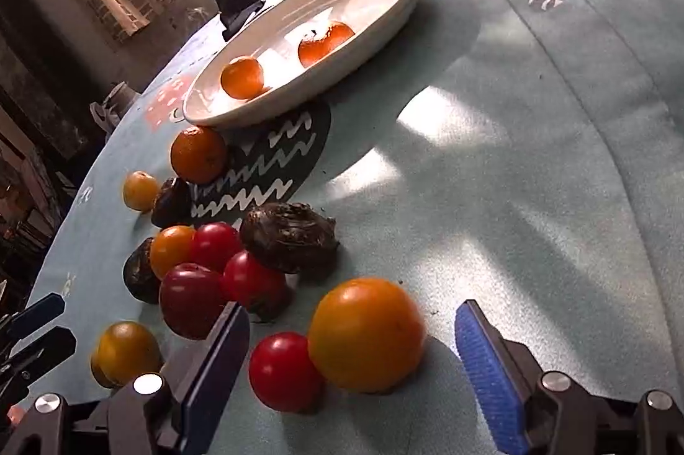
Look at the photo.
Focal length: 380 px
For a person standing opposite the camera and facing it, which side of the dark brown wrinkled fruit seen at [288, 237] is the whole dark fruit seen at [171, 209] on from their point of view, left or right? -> right
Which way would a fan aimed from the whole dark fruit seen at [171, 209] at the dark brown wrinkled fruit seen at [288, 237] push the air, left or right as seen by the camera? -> right
